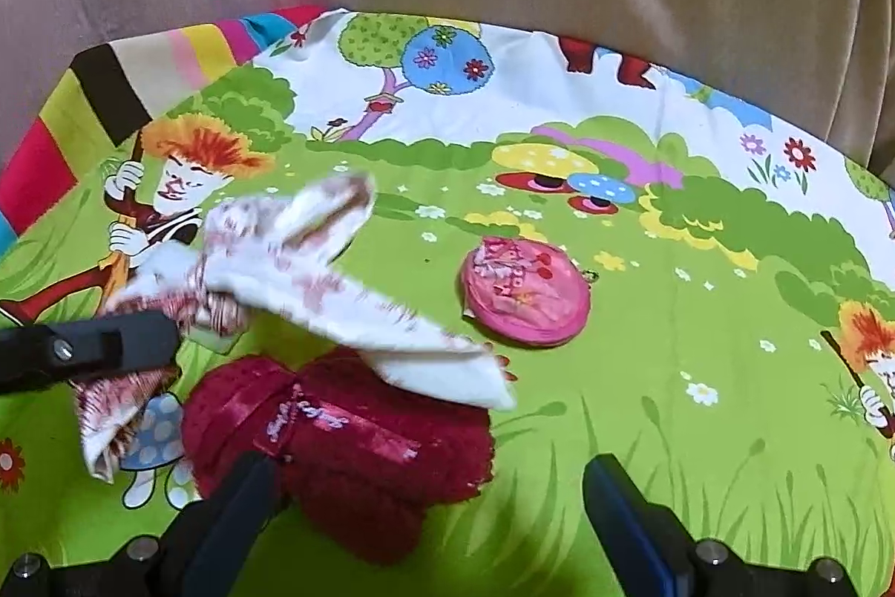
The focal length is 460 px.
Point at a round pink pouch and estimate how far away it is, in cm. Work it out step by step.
Location: (525, 304)
Opposite edges: (459, 278), (590, 307)
Apparent size = √((590 − 459)² + (307 − 278)²) = 134 px
True size ≈ 7.4 cm
Depth = focal length × true size ÷ apparent size = 460 × 7.4 ÷ 134 = 25.4 cm
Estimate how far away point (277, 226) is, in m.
0.14
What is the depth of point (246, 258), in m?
0.13
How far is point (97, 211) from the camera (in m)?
0.28
